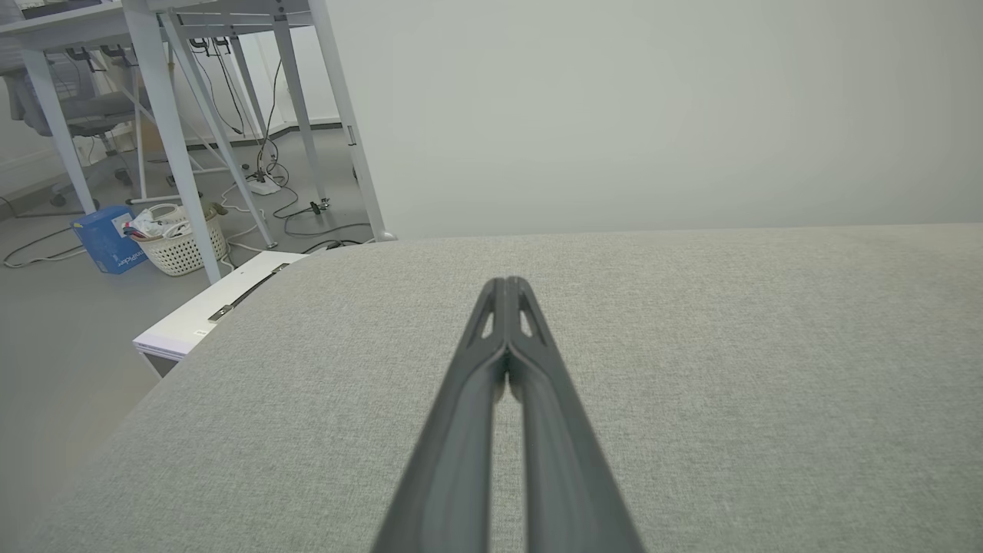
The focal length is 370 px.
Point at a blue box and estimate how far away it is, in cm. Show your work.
Pixel: (117, 254)
Edge pixels: (97, 210), (125, 270)
Apparent size = √((125 - 97)² + (270 - 210)²) = 66 px
Actual size ≈ 22.1 cm
Distance = focal length · actual size / apparent size = 370 · 22.1 / 66 = 123.9 cm
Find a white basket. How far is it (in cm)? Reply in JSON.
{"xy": [172, 252], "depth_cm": 116.7}
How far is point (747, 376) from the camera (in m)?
0.25
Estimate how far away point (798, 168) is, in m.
0.58
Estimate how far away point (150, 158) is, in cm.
206.5
